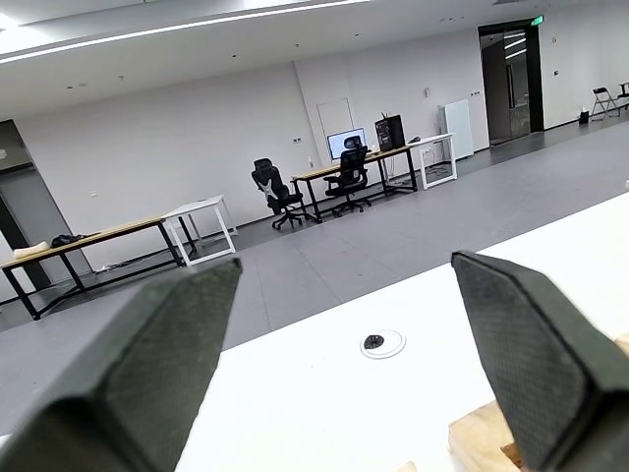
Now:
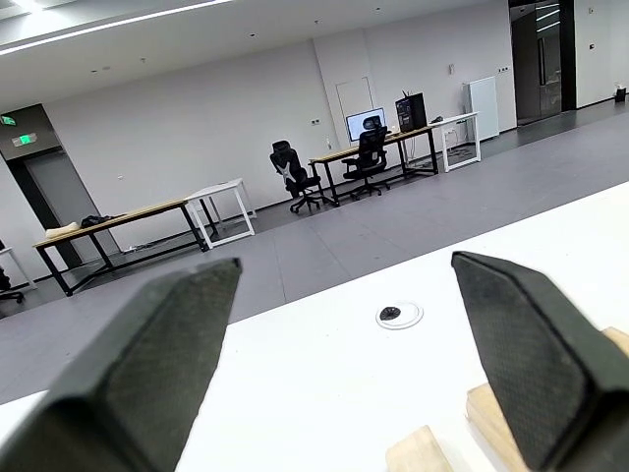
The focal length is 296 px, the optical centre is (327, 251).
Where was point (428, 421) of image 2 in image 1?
[413, 457]
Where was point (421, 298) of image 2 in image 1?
[404, 325]
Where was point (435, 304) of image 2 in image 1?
[419, 331]
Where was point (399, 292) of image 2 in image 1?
[383, 320]
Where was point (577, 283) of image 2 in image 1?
hidden
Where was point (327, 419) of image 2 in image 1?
[313, 461]
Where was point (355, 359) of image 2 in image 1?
[340, 392]
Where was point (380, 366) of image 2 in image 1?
[366, 400]
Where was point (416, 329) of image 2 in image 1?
[400, 358]
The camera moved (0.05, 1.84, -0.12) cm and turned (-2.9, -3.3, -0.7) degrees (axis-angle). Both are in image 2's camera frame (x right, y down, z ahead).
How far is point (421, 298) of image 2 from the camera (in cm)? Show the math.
Match in image 1: (404, 325)
Lens distortion: small
With the camera's turn undone = (404, 325) rotated by (2.9, 3.3, 0.7) degrees = (421, 311)
Parallax in y = 311 - 298 = 13 px
Pixels from centre = 311 - 251 = 60 px
Depth = (focal length * move down - pixels from centre * move ahead) / parallax = (296 * 1.84 - 60 * (-0.12)) / 13 = (544.64 - (-7.2)) / 13 = 551.84 / 13 = 42.4 cm
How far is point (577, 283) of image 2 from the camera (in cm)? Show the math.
Match in image 1: hidden, so can't triangulate
Estimated depth: about 36.9 cm
